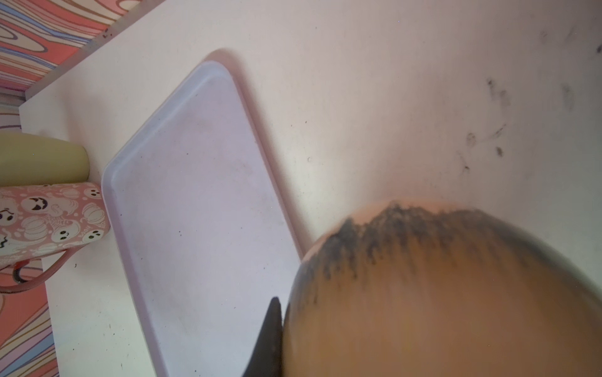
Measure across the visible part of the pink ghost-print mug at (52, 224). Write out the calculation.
True size ≈ 12.2 cm
Edges: (50, 185), (55, 271)
Size in pixels = √((55 − 50)² + (271 − 185)²) = 86 px
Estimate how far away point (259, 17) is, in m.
0.18
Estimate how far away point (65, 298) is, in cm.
44.6
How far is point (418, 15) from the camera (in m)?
0.13
